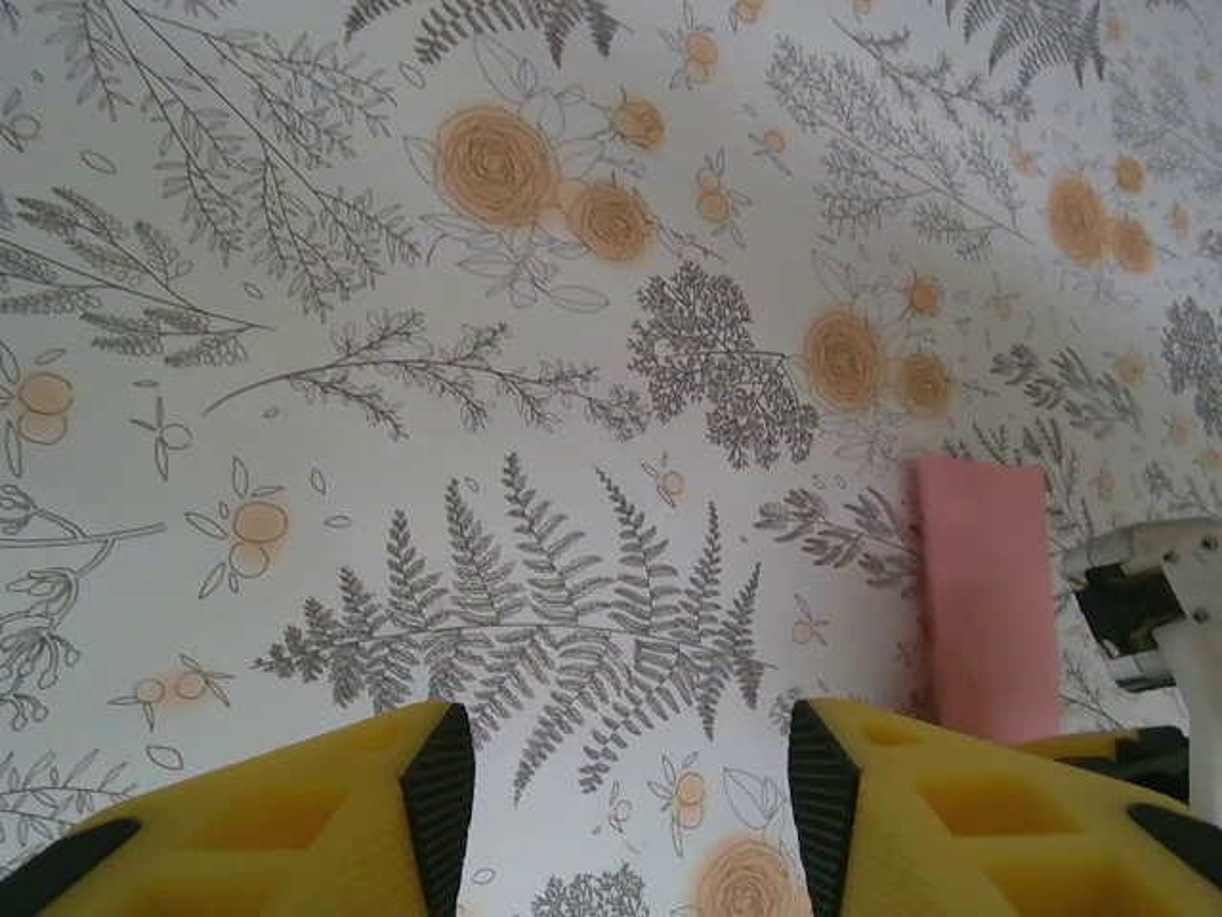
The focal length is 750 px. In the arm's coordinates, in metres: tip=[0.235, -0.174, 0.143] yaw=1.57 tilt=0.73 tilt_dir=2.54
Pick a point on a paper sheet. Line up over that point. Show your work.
Paper sheet: pixel (493, 354)
Where the gripper would land: (420, 638)
Error right in the picture ≈ 0.021 m
Error up in the picture ≈ 0.085 m
Picture right, in the arm's axes = (cos(yaw), sin(yaw)) = (cos(1.57), sin(1.57)) = (0.001, 1.000)
Picture up, in the arm's axes = (-sin(yaw), cos(yaw)) = (-1.000, 0.001)
Move = error right * picture right + error up * picture up = 0.021 * (0.001, 1.000) + 0.085 * (-1.000, 0.001) = (-0.085, 0.021) m
New position = tip + move = (0.235, -0.174) + (-0.085, 0.021) = (0.150, -0.153) m
Distance to move = sqrt((-0.085)^2 + 0.021^2) = 0.088 m
Already lined up (within 0.02 m)? 0.088 >= 0.02, so no
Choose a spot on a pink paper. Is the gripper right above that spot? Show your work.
Pink paper: pixel (995, 669)
Where the gripper would land: (420, 638)
Error right in the picture ≈ 0.227 m
Error up in the picture ≈ -0.026 m
Picture right, in the arm's axes = (cos(yaw), sin(yaw)) = (cos(1.57), sin(1.57)) = (0.001, 1.000)
Picture up, in the arm's axes = (-sin(yaw), cos(yaw)) = (-1.000, 0.001)
Move = error right * picture right + error up * picture up = 0.227 * (0.001, 1.000) + (-0.026) * (-1.000, 0.001) = (0.026, 0.227) m
New position = tip + move = (0.235, -0.174) + (0.026, 0.227) = (0.261, 0.053) m
Distance to move = sqrt(0.026^2 + 0.227^2) = 0.228 m
Lined up (within 0.02 m)? 0.228 >= 0.02, so no
